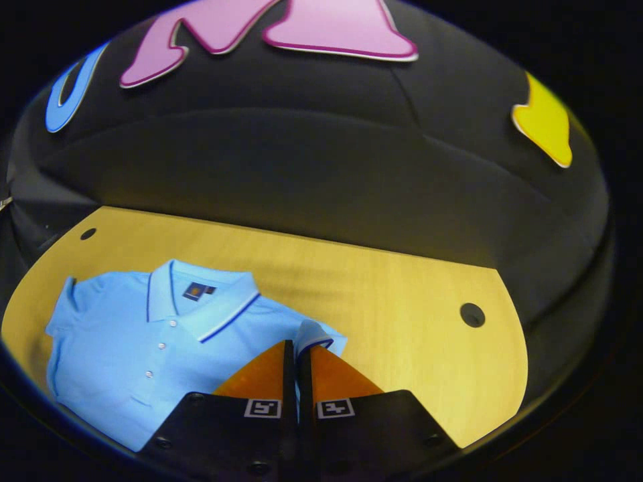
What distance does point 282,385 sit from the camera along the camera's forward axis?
76 millimetres

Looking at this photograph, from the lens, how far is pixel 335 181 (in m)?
0.271

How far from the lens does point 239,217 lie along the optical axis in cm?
35.5

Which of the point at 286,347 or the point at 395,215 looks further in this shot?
the point at 395,215

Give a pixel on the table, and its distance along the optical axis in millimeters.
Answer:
(401, 301), 265 millimeters

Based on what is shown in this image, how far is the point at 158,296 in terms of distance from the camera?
8.68 inches

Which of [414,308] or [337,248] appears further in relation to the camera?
[337,248]

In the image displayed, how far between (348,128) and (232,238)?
0.267m

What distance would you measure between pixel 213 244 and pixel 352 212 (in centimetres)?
23.4

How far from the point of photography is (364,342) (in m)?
0.212

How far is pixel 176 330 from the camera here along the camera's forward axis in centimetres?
18.8

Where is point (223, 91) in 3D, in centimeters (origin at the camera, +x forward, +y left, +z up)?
(17.3, 10.7, 20.4)

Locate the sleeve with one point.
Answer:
(315, 335)

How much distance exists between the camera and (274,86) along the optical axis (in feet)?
0.565

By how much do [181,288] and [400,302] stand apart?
11.84 inches

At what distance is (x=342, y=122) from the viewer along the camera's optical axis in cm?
20.5

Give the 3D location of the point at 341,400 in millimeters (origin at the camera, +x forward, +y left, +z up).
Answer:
(62, -11, -71)

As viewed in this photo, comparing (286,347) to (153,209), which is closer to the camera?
(286,347)

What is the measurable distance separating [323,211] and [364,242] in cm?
9.5
